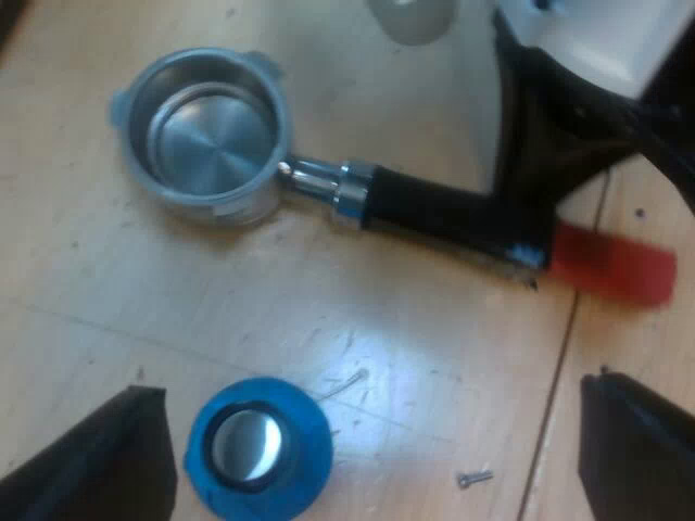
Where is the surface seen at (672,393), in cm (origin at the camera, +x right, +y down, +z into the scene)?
(12.4, 4.6, 26.1)

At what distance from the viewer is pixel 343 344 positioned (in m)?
0.253

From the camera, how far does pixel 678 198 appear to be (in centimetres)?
28.3

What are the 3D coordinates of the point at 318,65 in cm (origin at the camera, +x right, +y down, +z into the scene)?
(-1.6, -9.1, 28.4)

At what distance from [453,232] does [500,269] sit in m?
0.029

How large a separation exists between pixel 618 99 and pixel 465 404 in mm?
127

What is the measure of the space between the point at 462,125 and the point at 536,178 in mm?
62

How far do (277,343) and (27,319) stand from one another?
0.299 feet

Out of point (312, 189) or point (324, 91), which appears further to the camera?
point (324, 91)

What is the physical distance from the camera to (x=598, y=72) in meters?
0.172

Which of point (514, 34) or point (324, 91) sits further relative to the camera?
point (324, 91)

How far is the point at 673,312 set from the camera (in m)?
0.269

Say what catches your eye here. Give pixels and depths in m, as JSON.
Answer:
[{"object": "blue tamper", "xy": [258, 448], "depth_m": 0.213}, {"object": "dark handle", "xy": [434, 206], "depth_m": 0.246}, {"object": "metal holder", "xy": [206, 131], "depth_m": 0.246}, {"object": "small screw", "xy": [474, 479], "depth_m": 0.245}, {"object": "wooden table", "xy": [98, 293], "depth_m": 0.249}, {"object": "chrome collar", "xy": [326, 190], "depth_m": 0.249}]

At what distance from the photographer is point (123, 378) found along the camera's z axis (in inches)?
9.51

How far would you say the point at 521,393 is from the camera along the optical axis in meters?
0.255

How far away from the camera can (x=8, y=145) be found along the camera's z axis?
26.0cm

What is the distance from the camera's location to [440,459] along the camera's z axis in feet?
0.805

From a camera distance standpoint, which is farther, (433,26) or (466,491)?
(433,26)
